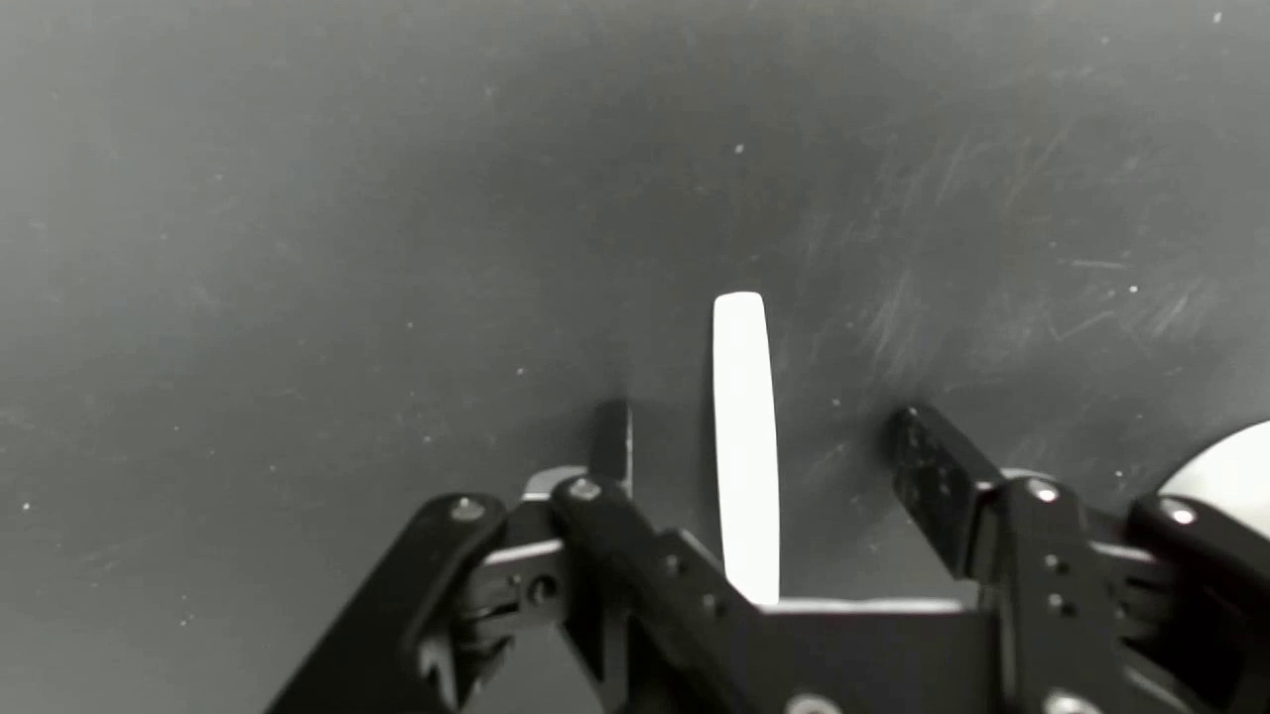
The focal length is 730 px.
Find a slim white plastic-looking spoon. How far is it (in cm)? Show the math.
Pixel: (742, 363)
Endpoints: (717, 450), (776, 447)
Size in the image = sqrt((776 - 717)^2 + (450 - 447)^2) = 59 px
Physical size: about 1.4 cm
Distance from the camera = focal length * physical size / size in the image = 730 * 1.4 / 59 = 17.3 cm
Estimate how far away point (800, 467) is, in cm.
17.2
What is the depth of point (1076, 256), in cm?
15.2
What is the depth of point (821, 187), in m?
0.145
